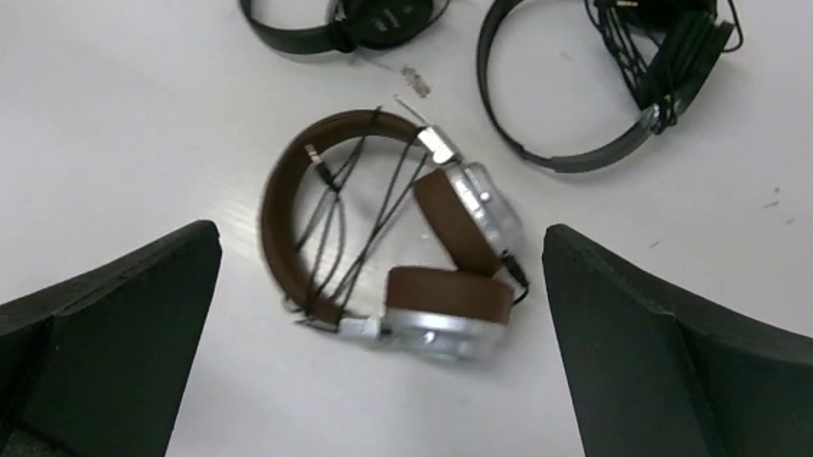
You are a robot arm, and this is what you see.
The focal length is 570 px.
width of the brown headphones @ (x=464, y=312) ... 16.8 centimeters
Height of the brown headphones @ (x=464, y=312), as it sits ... 7.4 centimeters
